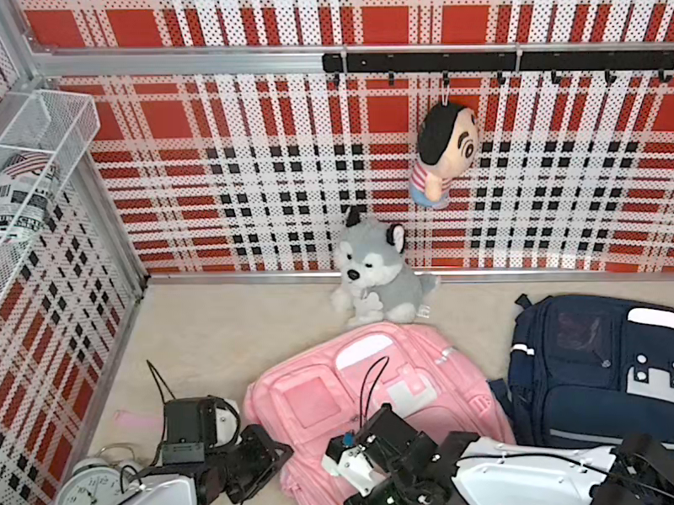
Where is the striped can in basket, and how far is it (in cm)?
(21, 199), 75.0 cm
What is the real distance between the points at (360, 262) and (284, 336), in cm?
22.8
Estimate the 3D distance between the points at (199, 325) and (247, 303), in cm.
10.1
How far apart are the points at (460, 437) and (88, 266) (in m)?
0.79
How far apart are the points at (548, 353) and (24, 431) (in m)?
0.83
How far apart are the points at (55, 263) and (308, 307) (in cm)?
42.8
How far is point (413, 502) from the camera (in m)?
0.76
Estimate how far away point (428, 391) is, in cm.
100.0
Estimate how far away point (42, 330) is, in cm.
96.7
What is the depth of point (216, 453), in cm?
79.4
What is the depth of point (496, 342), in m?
1.14
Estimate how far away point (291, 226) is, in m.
1.21
